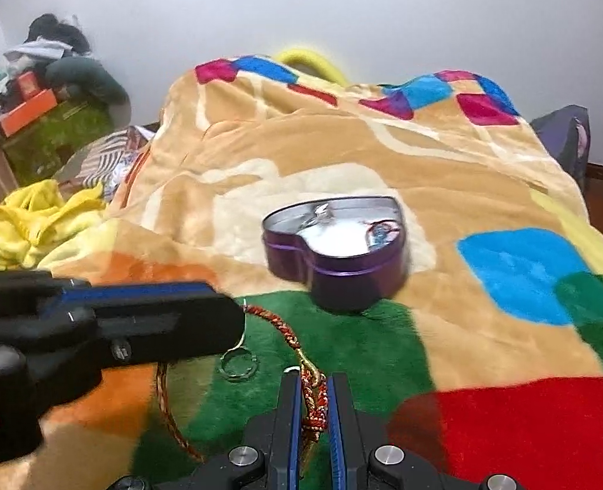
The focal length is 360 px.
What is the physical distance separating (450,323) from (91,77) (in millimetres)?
1879

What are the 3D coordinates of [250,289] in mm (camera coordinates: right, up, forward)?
(-35, -30, 248)

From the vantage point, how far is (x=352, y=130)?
40.2 centimetres

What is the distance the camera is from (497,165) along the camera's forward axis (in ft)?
1.662

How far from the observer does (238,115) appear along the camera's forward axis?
2.118ft

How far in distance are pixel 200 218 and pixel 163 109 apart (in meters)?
0.578

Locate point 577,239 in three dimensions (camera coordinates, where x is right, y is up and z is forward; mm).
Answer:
(231, 14, 243)

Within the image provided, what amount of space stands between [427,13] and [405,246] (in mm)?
1410

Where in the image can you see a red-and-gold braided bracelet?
(313,407)

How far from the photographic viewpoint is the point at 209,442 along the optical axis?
15.3 centimetres

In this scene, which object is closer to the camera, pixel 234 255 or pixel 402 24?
pixel 234 255

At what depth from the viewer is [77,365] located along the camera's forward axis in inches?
2.48

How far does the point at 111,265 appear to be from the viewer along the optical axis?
0.257 m

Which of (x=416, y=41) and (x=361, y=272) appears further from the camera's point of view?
(x=416, y=41)

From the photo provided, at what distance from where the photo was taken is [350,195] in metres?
0.336

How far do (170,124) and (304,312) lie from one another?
63.2 cm

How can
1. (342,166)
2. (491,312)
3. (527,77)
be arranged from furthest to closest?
(527,77)
(342,166)
(491,312)

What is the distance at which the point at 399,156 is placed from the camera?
362 millimetres
